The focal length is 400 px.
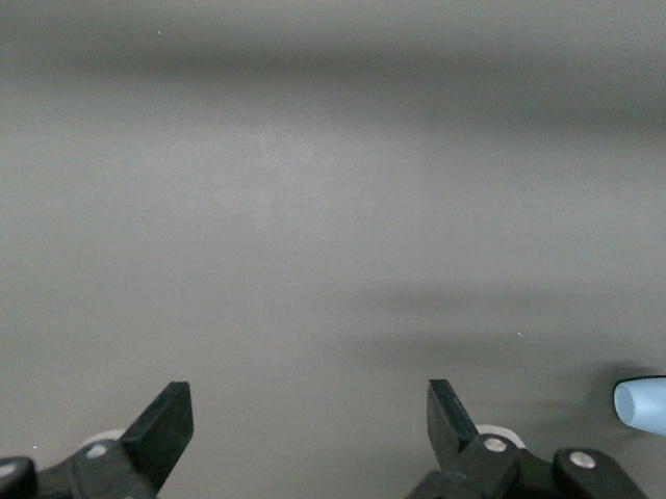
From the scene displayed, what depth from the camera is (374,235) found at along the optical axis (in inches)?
21.28

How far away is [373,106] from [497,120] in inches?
6.37

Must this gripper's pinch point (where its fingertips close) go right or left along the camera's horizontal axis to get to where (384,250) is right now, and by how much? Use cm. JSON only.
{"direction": "right", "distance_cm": 7.5}

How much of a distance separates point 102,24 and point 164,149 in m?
0.181

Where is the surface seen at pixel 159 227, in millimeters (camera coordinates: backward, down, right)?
(-555, -37, -244)

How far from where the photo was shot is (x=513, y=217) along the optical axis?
52.9 centimetres

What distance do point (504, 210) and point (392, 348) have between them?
9.36 inches

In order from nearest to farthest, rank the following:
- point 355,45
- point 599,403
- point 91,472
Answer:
point 91,472, point 355,45, point 599,403

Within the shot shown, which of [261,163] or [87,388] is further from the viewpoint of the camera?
[87,388]

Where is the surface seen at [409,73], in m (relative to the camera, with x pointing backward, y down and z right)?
(-0.516, -0.233, 0.094)

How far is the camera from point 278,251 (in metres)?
0.550

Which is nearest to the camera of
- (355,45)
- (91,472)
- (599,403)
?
(91,472)

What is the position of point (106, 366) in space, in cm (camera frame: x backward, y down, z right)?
(-58.1, 16.4, -33.4)

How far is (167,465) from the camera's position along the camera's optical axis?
127 millimetres

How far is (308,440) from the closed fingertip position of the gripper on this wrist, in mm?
462

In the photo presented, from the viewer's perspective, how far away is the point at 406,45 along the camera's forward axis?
0.513 m

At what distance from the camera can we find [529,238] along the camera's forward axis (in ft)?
1.741

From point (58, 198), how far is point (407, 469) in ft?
2.047

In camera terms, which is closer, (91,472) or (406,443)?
(91,472)

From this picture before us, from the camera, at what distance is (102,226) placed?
559 millimetres

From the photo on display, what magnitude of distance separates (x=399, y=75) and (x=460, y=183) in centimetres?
16.1

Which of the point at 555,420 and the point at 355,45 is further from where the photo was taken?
the point at 555,420

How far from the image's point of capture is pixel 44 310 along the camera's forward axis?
57.7cm

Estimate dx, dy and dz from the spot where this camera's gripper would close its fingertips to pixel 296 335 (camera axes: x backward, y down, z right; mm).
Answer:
(-397, 51, -46)

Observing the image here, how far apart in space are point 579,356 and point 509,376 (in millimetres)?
98

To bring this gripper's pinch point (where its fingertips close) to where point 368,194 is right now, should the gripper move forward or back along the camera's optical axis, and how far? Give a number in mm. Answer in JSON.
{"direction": "forward", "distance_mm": 371}

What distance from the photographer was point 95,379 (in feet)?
1.919
